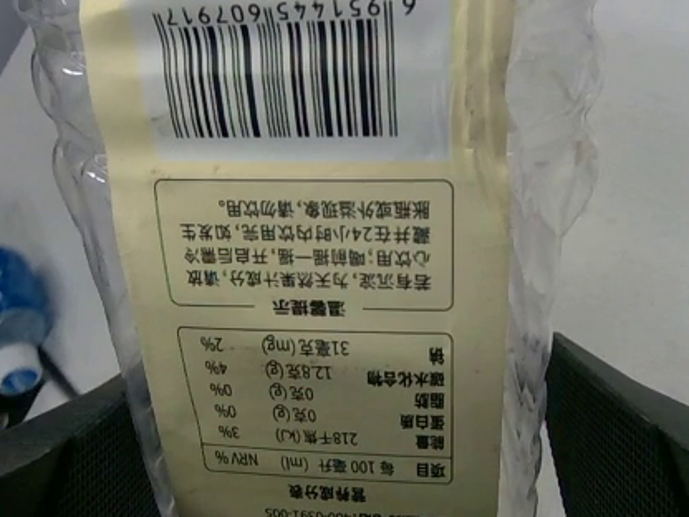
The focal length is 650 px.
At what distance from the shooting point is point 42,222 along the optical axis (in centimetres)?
57.5

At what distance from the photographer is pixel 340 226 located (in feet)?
0.256

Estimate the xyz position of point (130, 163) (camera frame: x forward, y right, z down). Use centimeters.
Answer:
(8.0, -2.6, -1.2)

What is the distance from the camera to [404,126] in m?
0.073

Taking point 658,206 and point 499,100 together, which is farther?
point 658,206

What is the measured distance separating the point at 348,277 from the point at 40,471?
4.1cm

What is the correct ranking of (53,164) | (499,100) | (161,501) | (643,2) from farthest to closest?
(53,164), (643,2), (161,501), (499,100)

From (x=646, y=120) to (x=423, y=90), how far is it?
0.903 ft

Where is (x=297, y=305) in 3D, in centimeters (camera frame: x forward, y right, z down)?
(8.3, -0.6, 0.6)

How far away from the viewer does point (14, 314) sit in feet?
1.602

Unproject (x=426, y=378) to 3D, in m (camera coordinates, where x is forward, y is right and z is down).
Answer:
(0.084, 0.011, 0.015)

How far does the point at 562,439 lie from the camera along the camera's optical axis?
0.385ft

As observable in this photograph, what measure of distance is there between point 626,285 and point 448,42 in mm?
253

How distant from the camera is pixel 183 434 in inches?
3.75

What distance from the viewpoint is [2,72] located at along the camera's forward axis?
27.65 inches

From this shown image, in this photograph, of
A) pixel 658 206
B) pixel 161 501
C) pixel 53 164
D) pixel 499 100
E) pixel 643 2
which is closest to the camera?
pixel 499 100

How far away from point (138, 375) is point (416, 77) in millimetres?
60

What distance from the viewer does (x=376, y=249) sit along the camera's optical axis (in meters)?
0.078

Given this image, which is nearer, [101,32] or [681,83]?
[101,32]

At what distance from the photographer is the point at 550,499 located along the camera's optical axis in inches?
11.27

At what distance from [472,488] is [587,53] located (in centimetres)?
29.0

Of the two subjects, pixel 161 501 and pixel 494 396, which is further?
pixel 161 501

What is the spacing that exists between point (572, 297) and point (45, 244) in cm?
44.5
